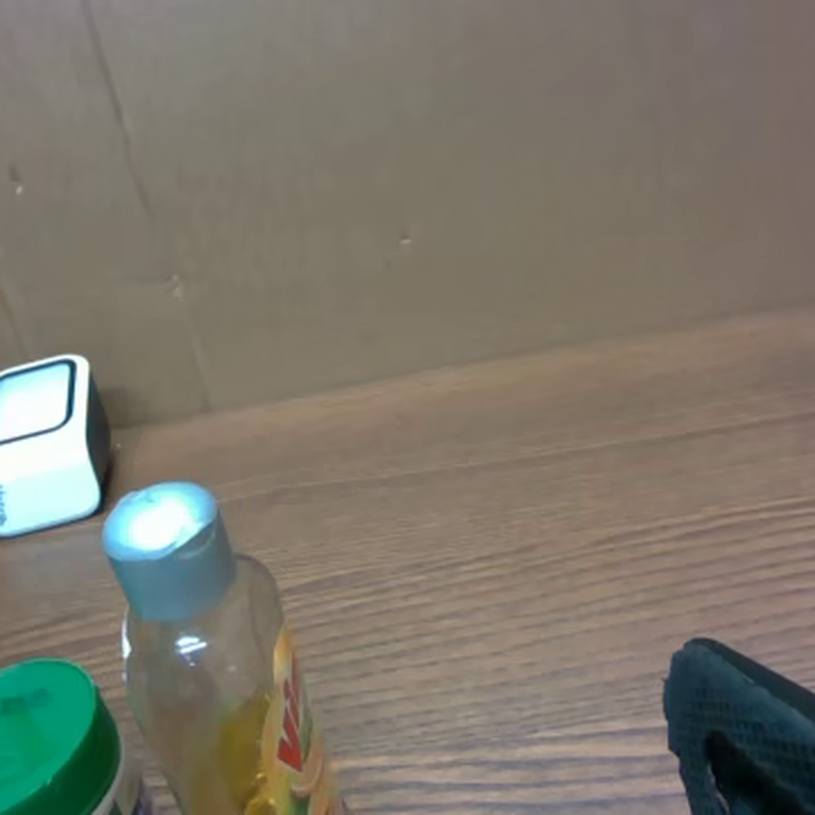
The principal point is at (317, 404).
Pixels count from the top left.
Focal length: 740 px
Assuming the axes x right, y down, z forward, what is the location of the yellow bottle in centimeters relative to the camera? (-2.8, 6.8, 19.3)
